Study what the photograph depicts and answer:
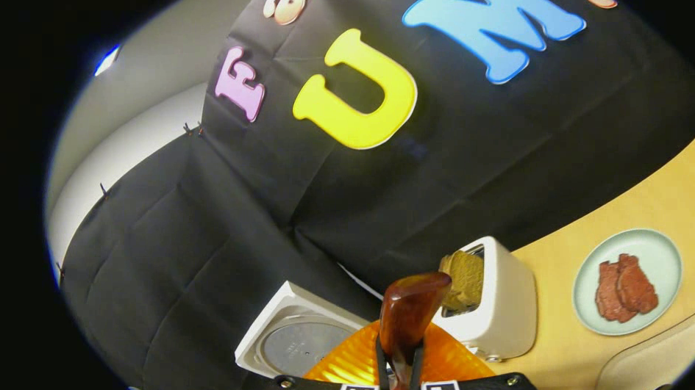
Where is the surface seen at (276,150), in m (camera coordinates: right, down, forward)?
(-0.226, -0.160, 0.706)

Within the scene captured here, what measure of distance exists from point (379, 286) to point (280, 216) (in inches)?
17.39

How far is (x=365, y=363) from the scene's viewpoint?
0.078 m

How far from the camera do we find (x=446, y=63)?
0.387 metres

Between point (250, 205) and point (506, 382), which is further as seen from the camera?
point (250, 205)

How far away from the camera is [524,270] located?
313 mm

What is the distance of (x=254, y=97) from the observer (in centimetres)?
66.8

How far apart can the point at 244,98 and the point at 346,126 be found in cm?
41.1

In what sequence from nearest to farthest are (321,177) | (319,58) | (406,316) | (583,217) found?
(406,316)
(583,217)
(319,58)
(321,177)

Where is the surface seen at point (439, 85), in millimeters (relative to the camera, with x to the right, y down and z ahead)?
(175, -267, 421)

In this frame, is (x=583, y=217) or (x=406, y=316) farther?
(x=583, y=217)

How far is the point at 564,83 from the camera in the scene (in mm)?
268

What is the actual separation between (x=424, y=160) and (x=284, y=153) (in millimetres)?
410

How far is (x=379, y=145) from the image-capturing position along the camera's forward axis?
0.553 m

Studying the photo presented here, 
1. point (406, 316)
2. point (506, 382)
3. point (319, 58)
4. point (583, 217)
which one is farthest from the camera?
point (319, 58)

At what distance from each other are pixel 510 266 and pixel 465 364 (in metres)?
0.318

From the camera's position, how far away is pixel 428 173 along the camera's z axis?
52.8 cm

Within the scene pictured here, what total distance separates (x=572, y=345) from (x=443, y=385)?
0.363 m

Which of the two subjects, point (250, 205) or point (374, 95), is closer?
point (374, 95)

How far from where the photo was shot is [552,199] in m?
0.393

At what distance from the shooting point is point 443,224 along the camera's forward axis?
22.28 inches

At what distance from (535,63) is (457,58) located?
0.166 m

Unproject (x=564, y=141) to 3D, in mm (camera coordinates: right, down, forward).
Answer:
(432, -149, 324)
